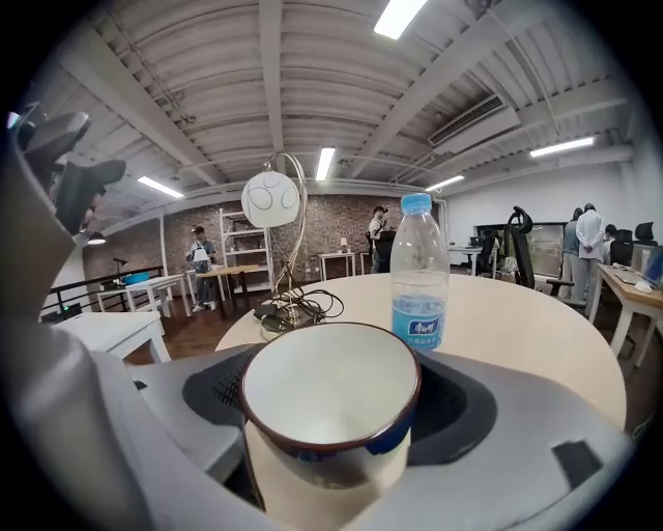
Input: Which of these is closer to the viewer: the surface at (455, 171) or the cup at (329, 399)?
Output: The cup at (329, 399)
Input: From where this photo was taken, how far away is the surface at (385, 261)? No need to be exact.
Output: About 8ft
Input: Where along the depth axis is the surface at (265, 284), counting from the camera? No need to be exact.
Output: About 12ft
